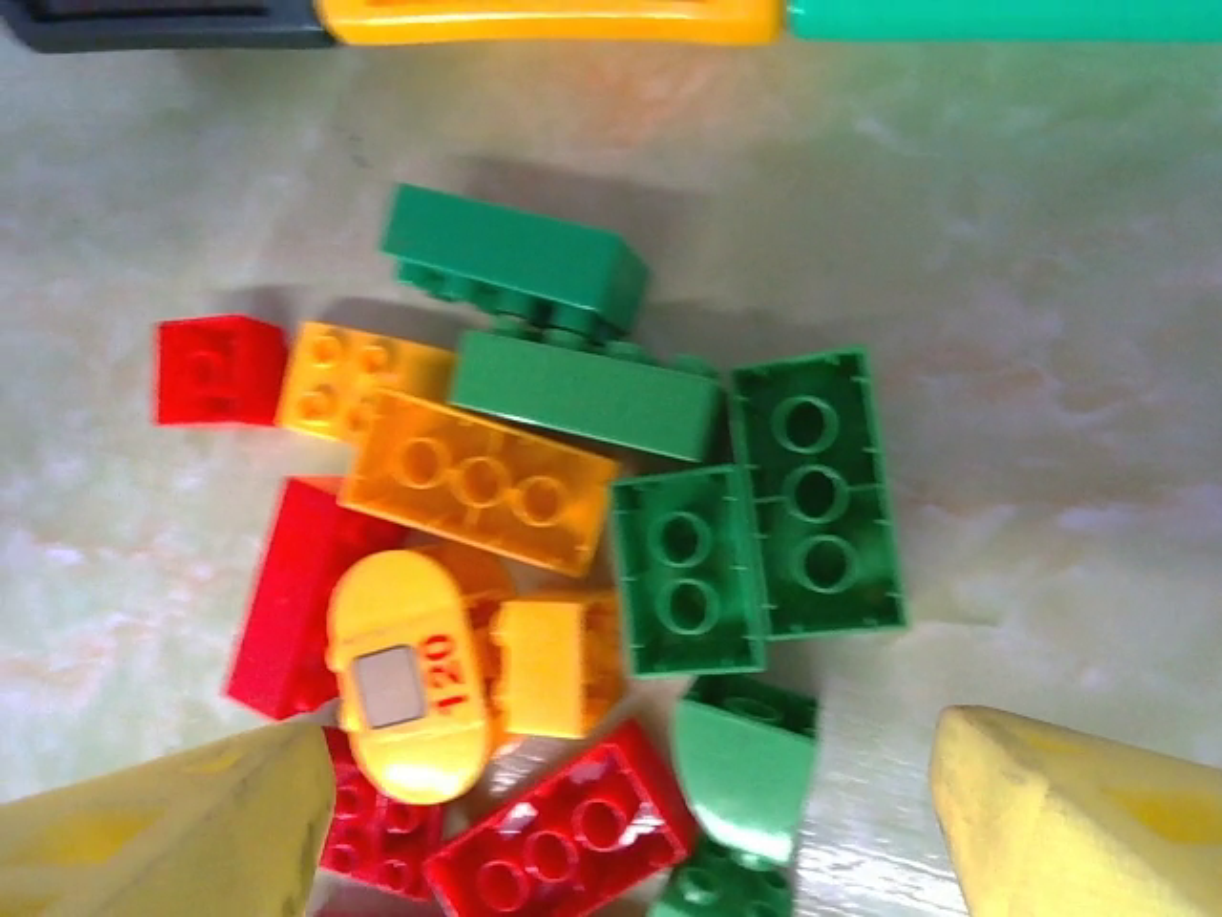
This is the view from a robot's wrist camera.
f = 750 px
Sliding the small red plastic brick at pixel (x=608, y=822) over to the orange-yellow brick at pixel (x=440, y=469) would move it in the image in this vertical direction: up.
Since the orange-yellow brick at pixel (x=440, y=469) won't move, the green brick at pixel (x=804, y=428) must go to the left in the image to meet it.
Carrying the green brick at pixel (x=804, y=428) to the small red plastic brick at pixel (x=608, y=822) means a horizontal move to the left in the frame.
Vertical direction of the small red plastic brick at pixel (x=608, y=822) from the green brick at pixel (x=804, y=428) in the frame: down
